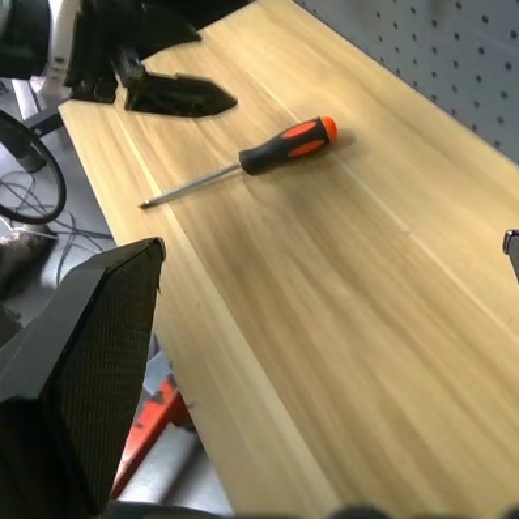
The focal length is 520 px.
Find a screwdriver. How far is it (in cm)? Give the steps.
Position in the image: (303, 139)
Edge pixels: (143, 202), (335, 127)
Size in the image = √((335 - 143)² + (202 - 127)²) = 206 px
Actual size ≈ 17.3 cm
Distance = focal length · actual size / size in the image = 520 · 17.3 / 206 = 43.7 cm
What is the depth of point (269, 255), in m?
0.38
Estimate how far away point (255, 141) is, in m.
0.46
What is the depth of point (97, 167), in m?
0.48
